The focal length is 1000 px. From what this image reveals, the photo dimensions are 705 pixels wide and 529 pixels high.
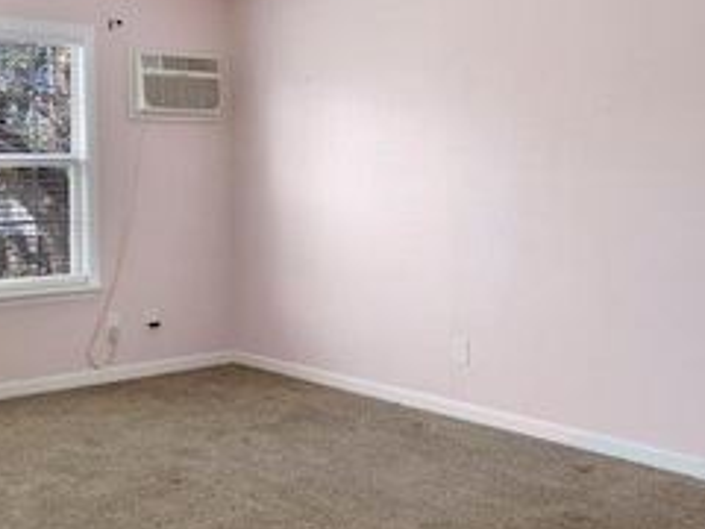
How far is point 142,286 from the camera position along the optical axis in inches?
237

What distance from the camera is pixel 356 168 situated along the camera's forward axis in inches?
222

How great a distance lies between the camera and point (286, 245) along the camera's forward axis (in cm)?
611

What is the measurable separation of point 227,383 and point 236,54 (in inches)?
83.4

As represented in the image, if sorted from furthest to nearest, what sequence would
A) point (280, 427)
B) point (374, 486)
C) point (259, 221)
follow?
point (259, 221) > point (280, 427) > point (374, 486)

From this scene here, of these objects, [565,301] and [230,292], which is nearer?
[565,301]

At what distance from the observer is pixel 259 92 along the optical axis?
622cm

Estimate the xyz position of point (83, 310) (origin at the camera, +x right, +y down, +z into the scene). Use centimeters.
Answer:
(-159, 27, 575)

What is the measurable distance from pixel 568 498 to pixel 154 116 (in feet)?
11.0

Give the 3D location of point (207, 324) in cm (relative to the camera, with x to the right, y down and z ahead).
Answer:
(-95, 38, 639)

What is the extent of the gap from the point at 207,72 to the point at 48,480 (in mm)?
3086

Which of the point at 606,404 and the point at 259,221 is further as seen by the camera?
the point at 259,221

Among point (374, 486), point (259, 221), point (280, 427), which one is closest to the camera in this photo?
point (374, 486)

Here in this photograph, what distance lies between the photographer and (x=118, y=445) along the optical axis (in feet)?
14.9

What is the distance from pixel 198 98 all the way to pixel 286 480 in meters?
2.92

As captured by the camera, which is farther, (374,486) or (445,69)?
(445,69)

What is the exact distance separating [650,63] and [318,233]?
224 centimetres

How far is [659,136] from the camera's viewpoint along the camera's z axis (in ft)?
14.2

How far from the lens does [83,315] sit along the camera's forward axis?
5.75 m

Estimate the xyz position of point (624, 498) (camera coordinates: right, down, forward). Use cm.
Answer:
(102, 88, 402)

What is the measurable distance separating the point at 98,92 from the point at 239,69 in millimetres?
1019

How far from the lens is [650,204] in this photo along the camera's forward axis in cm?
440

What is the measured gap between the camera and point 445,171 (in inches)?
204
